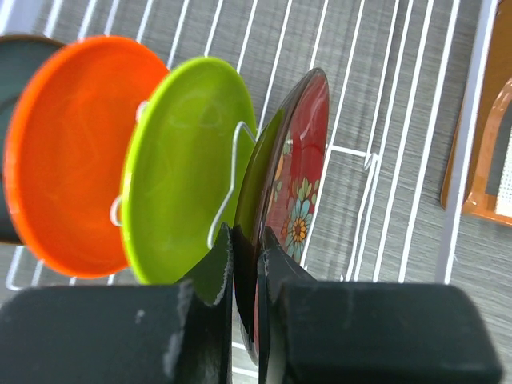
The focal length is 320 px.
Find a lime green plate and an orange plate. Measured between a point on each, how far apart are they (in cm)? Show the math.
Lime green plate: at (179, 159), depth ≈ 17.0 cm
Orange plate: at (68, 152), depth ≈ 16.4 cm
Offset in the image plane ≈ 5.7 cm
Depth offset = 17.0 - 16.4 = 0.6 cm
Straight-line distance = √(offset in the image plane² + depth offset²) = √(5.7² + 0.6²) = 5.7 cm
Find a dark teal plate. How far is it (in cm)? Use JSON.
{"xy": [16, 64], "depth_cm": 18.5}
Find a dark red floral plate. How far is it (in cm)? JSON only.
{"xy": [296, 176], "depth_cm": 19.6}
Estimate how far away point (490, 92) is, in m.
0.243
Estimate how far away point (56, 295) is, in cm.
3.3
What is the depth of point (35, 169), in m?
0.145
